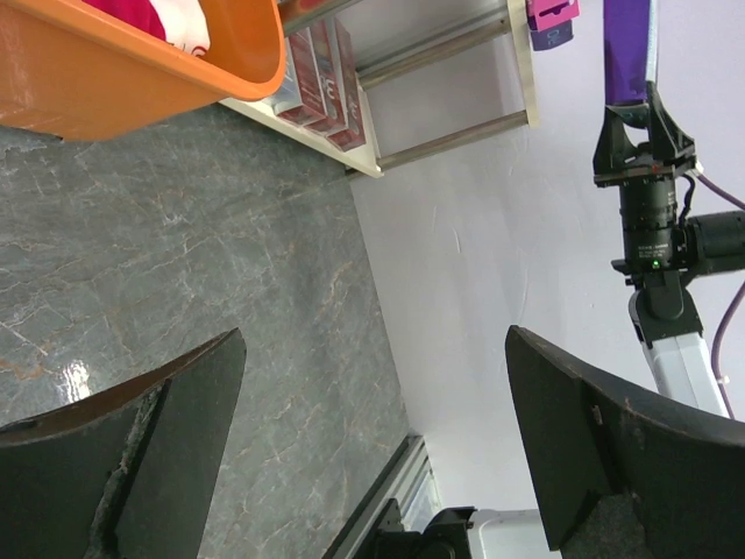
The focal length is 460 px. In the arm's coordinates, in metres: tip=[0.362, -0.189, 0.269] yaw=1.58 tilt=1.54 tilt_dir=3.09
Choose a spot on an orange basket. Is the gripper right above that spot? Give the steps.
Orange basket: at (84, 76)
Where the gripper would land: left of the picture
Error right in the picture ≈ -0.071 m, ignoring height (the point only appears right of the landing spot because of the viewpoint)
Error up in the picture ≈ 0.154 m
Picture right, in the arm's axes = (cos(yaw), sin(yaw)) = (cos(1.58), sin(1.58)) = (-0.009, 1.000)
Picture up, in the arm's axes = (-sin(yaw), cos(yaw)) = (-1.000, -0.009)
Move = error right × picture right + error up × picture up = -0.071 × (-0.009, 1.000) + 0.154 × (-1.000, -0.009) = (-0.153, -0.072) m
New position = tip + move = (0.362, -0.189) + (-0.153, -0.072) = (0.209, -0.261) m
Length of the move = √((-0.153)² + (-0.072)²) = 0.169 m
Lined up (within 0.02 m)? 0.169 ≥ 0.02, so no
